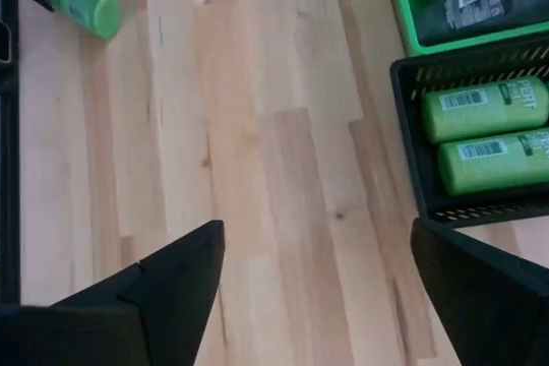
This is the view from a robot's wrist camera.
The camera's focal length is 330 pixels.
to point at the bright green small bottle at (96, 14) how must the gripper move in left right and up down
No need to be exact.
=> 19cm to the left, then 9cm up
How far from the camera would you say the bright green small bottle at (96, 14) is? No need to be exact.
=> 29cm
